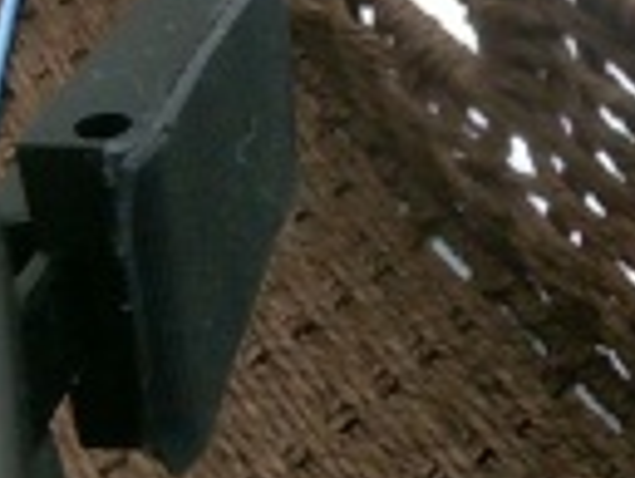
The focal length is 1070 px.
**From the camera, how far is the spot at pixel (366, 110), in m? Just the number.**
0.273

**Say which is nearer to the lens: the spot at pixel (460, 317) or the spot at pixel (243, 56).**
spot at pixel (243, 56)

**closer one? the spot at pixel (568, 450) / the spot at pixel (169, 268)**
spot at pixel (169, 268)

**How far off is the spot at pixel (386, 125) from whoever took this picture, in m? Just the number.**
0.266

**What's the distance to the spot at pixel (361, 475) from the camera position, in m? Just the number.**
0.239

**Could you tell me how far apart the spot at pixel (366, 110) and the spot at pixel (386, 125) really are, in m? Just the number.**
0.010

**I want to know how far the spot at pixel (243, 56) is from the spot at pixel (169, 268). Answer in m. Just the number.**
0.024

